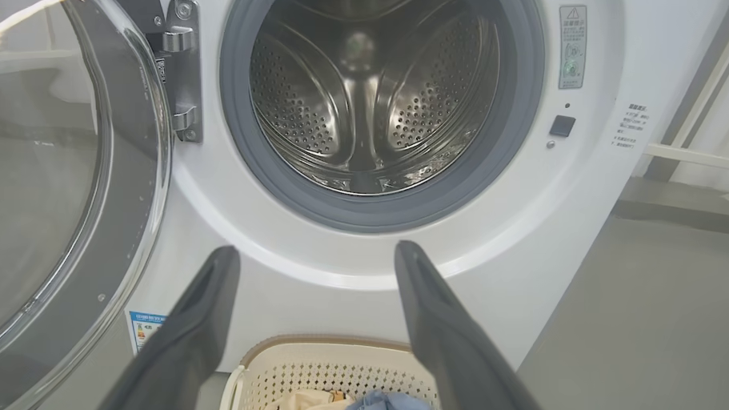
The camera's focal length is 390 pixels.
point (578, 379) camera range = 73.6 centimetres
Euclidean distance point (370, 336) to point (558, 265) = 25.7 centimetres
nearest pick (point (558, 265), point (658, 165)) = Point (558, 265)
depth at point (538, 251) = 50.3 centimetres
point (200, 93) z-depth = 37.7 centimetres
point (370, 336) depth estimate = 56.0 centimetres
